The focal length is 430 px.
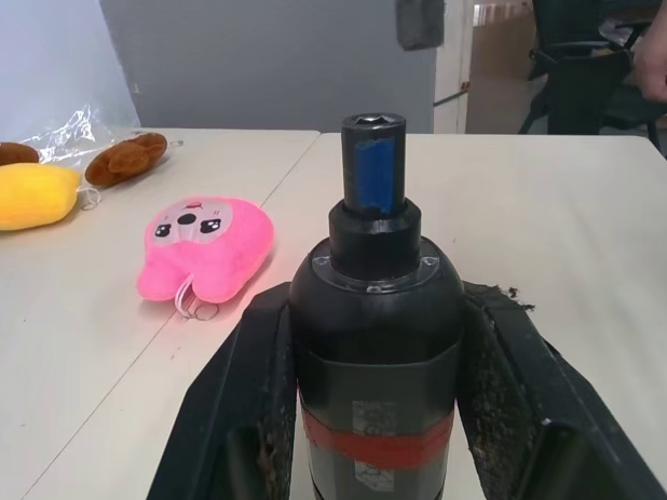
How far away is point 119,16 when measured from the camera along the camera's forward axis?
70.5 centimetres

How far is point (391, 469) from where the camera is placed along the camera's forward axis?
0.08 metres

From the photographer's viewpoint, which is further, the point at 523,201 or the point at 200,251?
the point at 523,201

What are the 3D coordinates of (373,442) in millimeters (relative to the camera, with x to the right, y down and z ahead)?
(8, 37, 81)

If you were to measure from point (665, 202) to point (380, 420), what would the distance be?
416mm

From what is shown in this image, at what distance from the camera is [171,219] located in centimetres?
30.0

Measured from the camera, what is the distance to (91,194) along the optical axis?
48.4 cm

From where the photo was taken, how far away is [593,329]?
0.26 metres

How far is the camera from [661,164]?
1.427 feet

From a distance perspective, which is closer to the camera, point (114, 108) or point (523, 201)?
point (523, 201)

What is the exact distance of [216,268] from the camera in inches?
10.86

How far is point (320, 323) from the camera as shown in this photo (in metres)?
0.07

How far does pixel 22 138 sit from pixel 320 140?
40.7 cm

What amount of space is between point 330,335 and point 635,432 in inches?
8.19

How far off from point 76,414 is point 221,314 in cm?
10.1

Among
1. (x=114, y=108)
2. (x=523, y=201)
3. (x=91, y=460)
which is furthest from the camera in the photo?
(x=114, y=108)

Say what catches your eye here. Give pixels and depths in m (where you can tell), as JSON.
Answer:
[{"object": "red band", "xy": [376, 447]}, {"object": "socket", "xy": [373, 121], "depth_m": 0.069}]

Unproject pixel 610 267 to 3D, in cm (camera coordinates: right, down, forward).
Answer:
(20.1, 1.3, 30.6)
